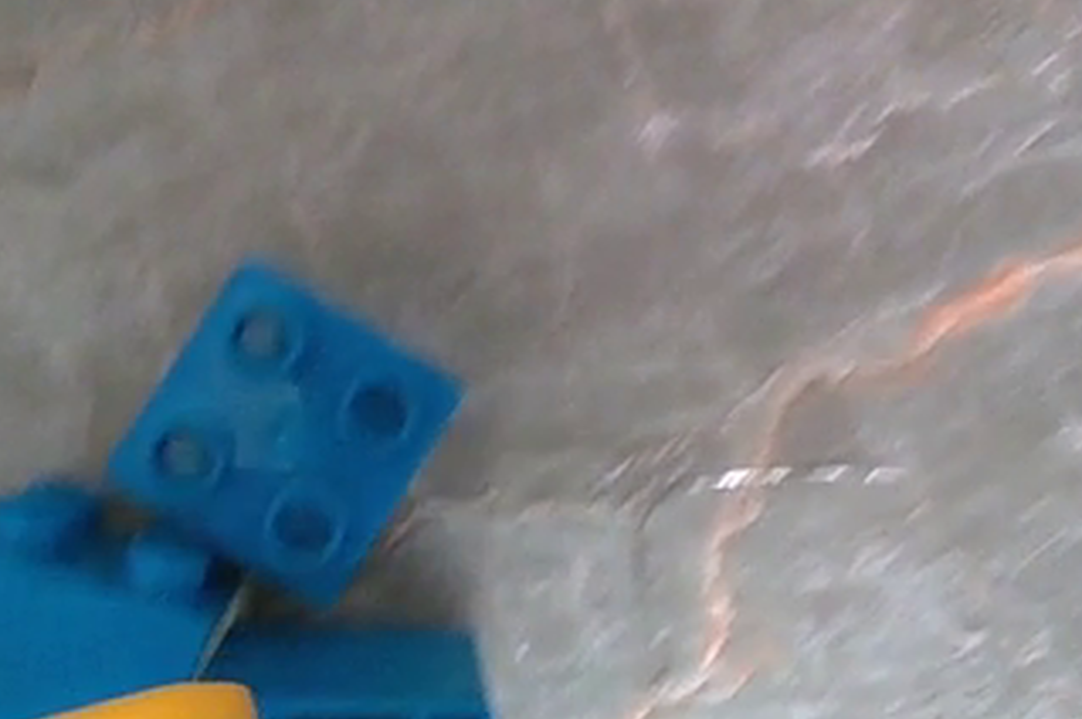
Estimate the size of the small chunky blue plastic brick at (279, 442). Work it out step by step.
Physical size ~ 3.1 cm
Edges: (213, 548), (355, 321)
Size in pixels = sqrt((355 - 213)**2 + (548 - 321)**2) = 268 px
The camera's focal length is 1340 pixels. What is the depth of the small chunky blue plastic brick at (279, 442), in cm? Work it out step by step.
Depth = focal length * physical size / size in pixels = 1340 * 3.1 / 268 = 15.5 cm
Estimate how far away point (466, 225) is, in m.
0.186
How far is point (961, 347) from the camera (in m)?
0.199
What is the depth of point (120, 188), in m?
0.177
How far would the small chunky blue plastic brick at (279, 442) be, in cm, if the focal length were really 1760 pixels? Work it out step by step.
Depth = focal length * physical size / size in pixels = 1760 * 3.1 / 268 = 20.4 cm
